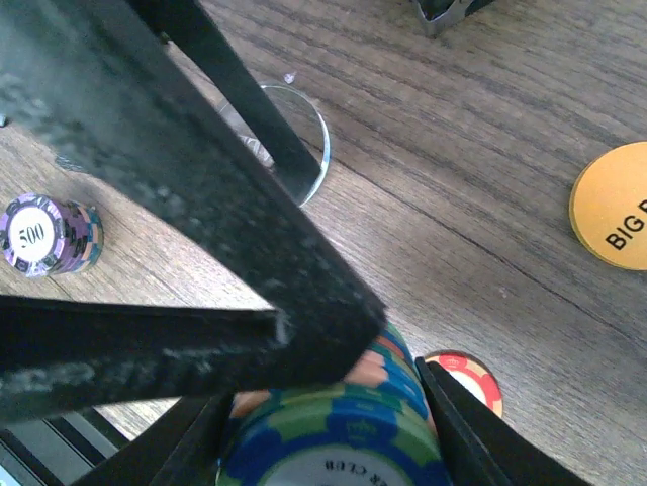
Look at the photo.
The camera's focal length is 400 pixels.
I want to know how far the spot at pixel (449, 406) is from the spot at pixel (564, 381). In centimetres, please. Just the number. 11.6
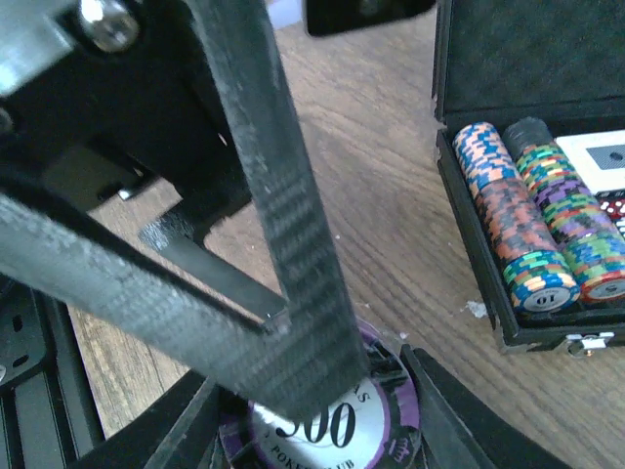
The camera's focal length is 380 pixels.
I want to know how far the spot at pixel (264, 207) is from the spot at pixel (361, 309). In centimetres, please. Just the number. 23.7
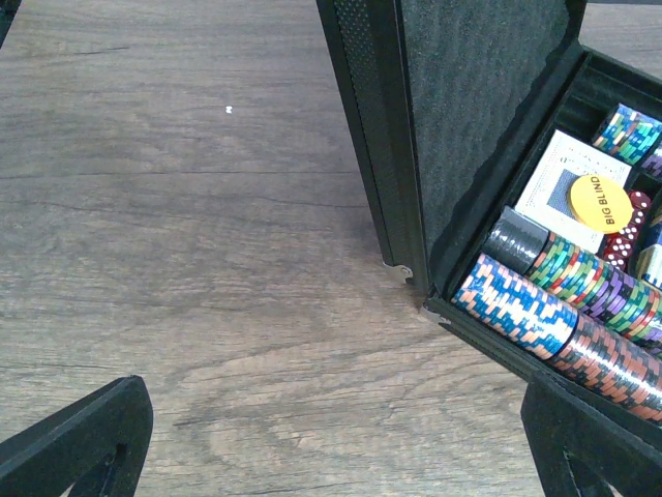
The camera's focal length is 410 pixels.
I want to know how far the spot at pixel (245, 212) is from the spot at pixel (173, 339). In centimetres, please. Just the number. 10.6
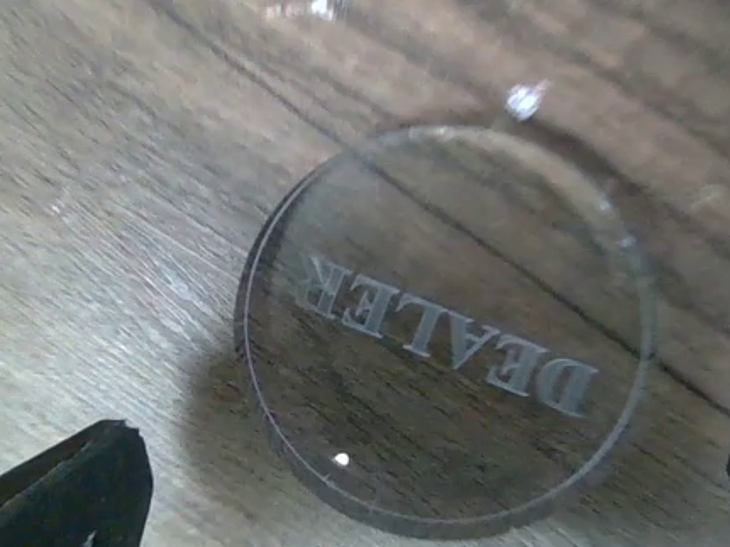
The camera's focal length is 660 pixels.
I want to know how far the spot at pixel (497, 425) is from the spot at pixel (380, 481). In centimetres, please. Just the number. 2.1
